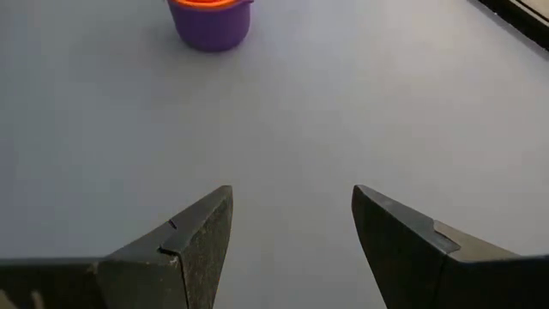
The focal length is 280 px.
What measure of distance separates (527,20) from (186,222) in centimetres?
45.5

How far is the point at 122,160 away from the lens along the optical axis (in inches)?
9.27

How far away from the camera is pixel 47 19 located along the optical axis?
32.7 centimetres

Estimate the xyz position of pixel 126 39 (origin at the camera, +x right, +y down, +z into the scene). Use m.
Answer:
(-0.164, -0.133, 0.312)

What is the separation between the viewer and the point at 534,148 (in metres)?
0.259

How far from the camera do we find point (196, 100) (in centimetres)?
27.0

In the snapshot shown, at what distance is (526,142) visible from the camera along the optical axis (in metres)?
0.263

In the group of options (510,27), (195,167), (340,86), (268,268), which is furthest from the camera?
(510,27)

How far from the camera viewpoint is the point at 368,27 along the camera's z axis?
0.335 m

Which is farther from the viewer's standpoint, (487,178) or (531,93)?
(531,93)

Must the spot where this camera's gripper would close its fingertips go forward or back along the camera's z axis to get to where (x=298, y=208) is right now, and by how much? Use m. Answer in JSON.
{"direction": "forward", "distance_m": 0.114}

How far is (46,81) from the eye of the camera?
277 mm

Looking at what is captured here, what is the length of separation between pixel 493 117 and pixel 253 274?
0.277 metres

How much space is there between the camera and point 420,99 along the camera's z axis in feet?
0.931

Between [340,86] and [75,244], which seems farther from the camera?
[340,86]

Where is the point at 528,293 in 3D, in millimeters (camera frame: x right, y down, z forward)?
(39, 21, 42)

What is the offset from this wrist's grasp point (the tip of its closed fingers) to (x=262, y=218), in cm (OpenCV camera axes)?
(-1.9, 3.0, 11.0)

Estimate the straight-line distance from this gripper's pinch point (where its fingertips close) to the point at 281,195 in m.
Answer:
0.119

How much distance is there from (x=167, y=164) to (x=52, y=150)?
10.2 centimetres

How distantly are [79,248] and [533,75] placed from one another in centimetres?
47.1

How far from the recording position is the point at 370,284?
0.648ft

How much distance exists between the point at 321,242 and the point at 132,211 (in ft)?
0.482

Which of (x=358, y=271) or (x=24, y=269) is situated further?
(x=358, y=271)

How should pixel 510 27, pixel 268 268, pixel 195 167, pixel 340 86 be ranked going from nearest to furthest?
pixel 268 268
pixel 195 167
pixel 340 86
pixel 510 27

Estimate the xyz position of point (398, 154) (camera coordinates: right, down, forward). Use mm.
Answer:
(114, -3, 251)

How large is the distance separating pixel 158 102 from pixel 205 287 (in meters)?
0.230

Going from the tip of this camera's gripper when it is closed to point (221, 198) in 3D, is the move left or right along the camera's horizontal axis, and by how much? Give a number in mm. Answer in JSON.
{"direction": "left", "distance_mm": 27}
